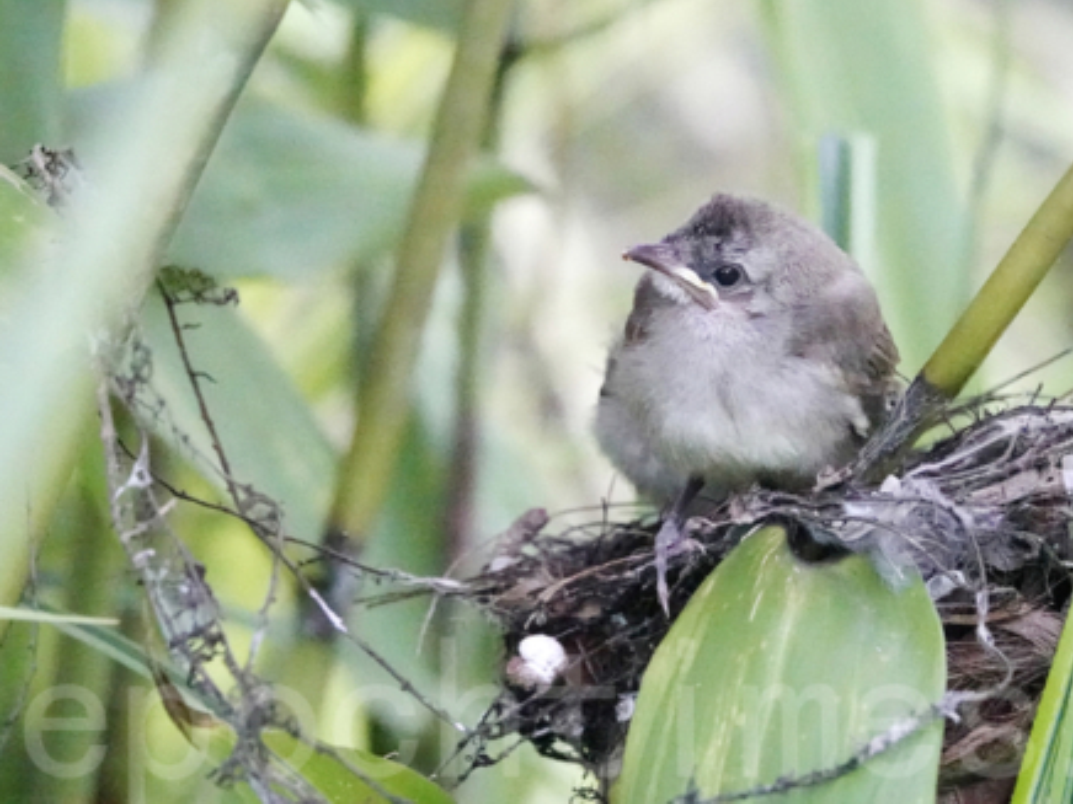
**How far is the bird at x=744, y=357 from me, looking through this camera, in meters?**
0.336 meters

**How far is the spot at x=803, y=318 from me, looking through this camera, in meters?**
0.344 meters

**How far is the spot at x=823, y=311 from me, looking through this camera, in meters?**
0.345 meters

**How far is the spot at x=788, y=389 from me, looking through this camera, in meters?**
0.334 meters

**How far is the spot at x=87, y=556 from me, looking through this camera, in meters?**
0.296 meters

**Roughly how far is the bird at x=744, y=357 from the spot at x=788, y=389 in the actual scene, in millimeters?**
9 millimeters

